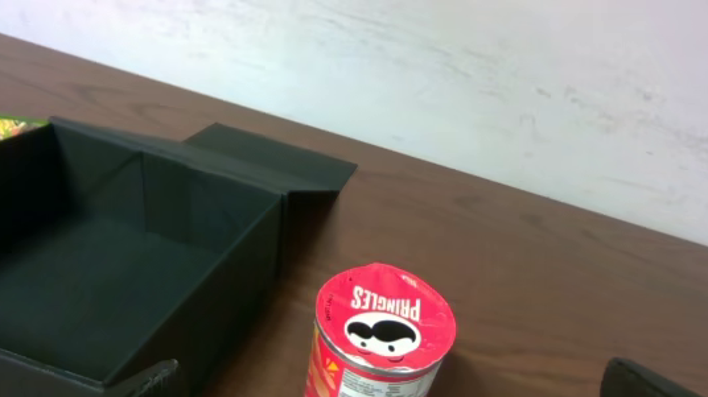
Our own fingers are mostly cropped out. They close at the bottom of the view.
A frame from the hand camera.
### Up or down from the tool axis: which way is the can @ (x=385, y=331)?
down

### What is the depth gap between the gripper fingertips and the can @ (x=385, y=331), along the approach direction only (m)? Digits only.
0.081

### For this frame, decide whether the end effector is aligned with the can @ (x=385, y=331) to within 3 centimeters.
no

